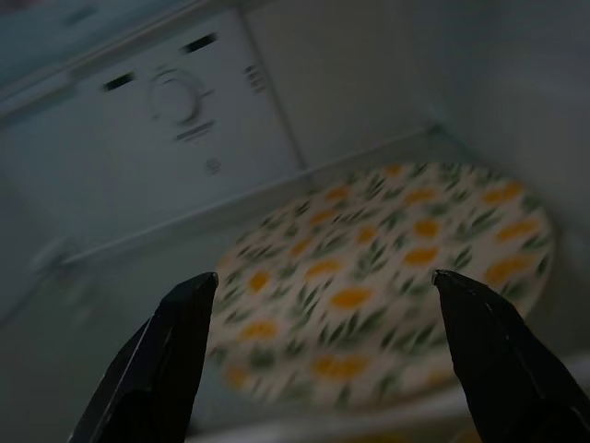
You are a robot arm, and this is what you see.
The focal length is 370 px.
| pixel (x=258, y=93) z distance from camera | 35.2 centimetres |
| pixel (x=189, y=357) vs pixel (x=288, y=358) farther | pixel (x=288, y=358) |
| pixel (x=356, y=427) camera distance | 13.5 centimetres |
| larger camera distance pixel (x=152, y=353) or pixel (x=474, y=220) | pixel (x=474, y=220) |
